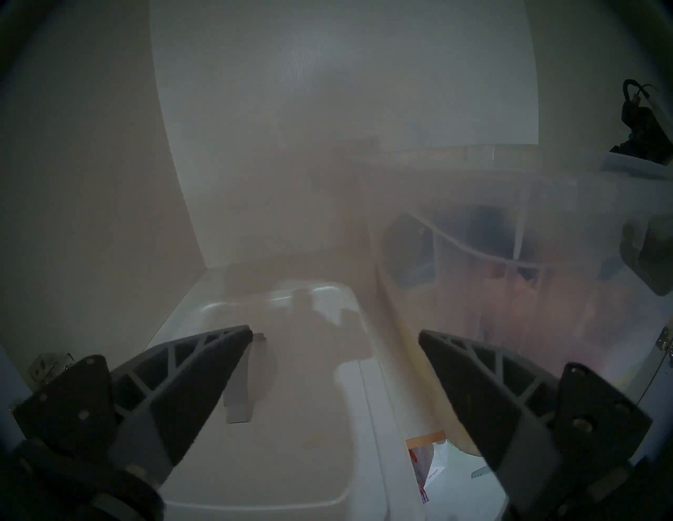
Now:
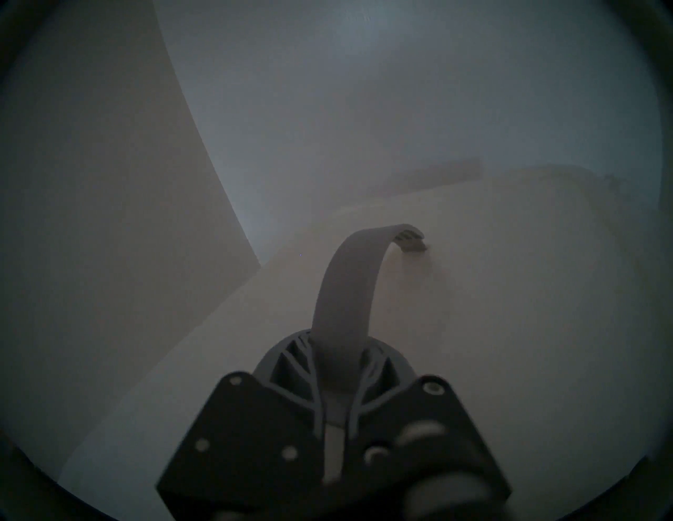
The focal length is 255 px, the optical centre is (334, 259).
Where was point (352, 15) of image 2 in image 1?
[291, 25]
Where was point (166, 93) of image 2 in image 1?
[143, 58]
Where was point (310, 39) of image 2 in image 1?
[259, 37]
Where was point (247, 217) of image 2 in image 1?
[186, 171]
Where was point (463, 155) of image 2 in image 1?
[363, 133]
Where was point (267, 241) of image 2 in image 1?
[200, 196]
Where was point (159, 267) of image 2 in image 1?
[112, 170]
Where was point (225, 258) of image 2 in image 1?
[162, 197]
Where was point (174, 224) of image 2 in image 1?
[128, 146]
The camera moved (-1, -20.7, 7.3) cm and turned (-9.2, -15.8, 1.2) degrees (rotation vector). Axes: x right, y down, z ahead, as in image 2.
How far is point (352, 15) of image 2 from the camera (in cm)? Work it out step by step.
In image 1: (291, 25)
Lens distortion: too large to triangulate
Estimated depth ~ 32.5 cm
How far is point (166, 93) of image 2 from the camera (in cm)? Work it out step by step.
In image 1: (143, 58)
Lens distortion: too large to triangulate
Estimated depth ~ 36.9 cm
